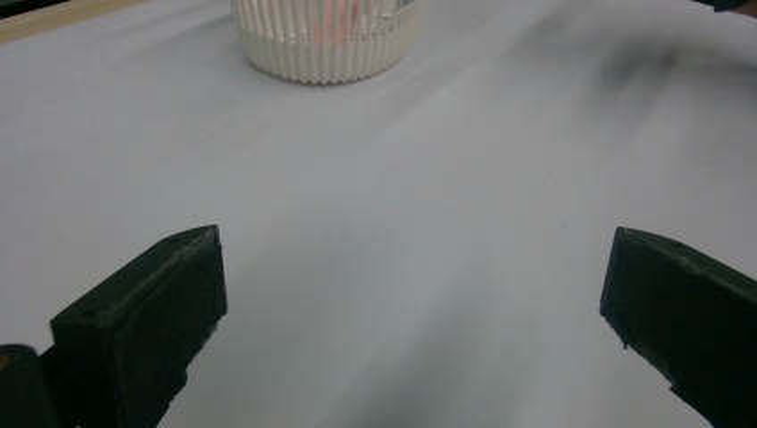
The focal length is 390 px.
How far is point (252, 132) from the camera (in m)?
0.246
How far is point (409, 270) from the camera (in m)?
0.189
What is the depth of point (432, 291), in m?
0.183
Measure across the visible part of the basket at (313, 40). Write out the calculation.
Real span: about 12.6 cm
Edges: (241, 41), (413, 41)
Apparent span = 413 - 241 = 172 px
